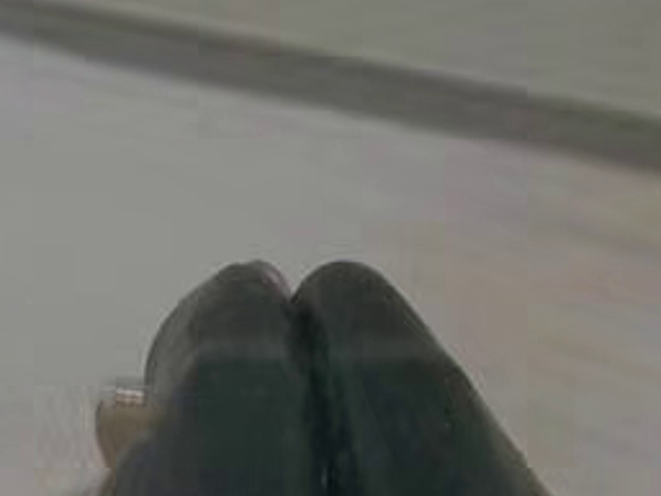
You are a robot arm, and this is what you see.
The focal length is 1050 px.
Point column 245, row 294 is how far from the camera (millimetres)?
87 mm
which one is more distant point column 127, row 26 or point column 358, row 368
point column 127, row 26
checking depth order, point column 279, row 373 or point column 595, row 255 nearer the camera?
point column 279, row 373
